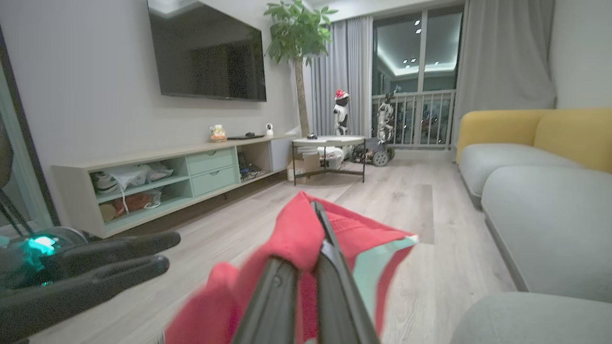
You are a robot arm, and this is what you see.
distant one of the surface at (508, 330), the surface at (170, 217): the surface at (170, 217)
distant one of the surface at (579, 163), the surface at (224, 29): the surface at (224, 29)
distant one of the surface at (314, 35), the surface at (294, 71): the surface at (294, 71)
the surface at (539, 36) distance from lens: 2.64 m
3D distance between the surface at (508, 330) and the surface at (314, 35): 2.96 m
